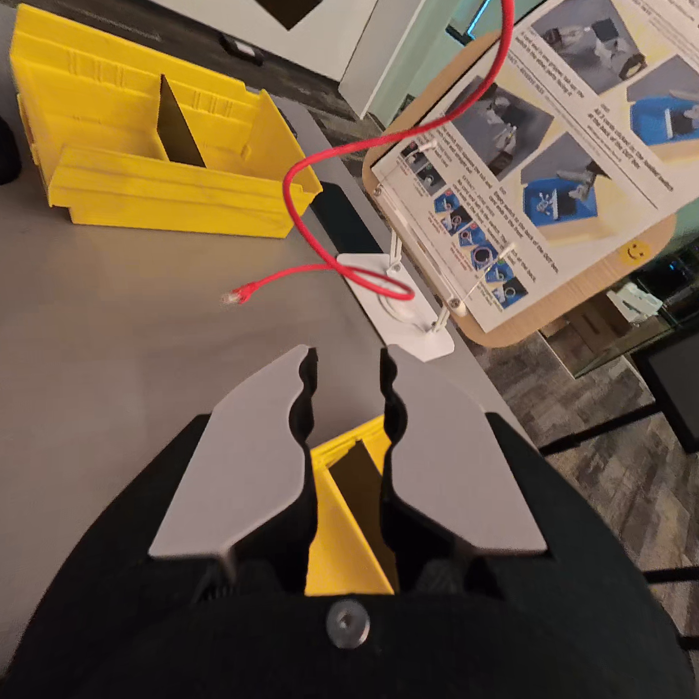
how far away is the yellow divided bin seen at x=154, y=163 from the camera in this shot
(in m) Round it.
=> The yellow divided bin seen at x=154, y=163 sits about 0.37 m away.
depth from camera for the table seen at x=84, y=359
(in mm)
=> Close to 331 mm.
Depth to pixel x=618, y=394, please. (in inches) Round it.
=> Close to 114 in.
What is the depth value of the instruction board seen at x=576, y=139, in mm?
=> 407 mm.
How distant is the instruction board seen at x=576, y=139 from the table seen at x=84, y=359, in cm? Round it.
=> Just about 55 cm.
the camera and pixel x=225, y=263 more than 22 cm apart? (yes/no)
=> Yes
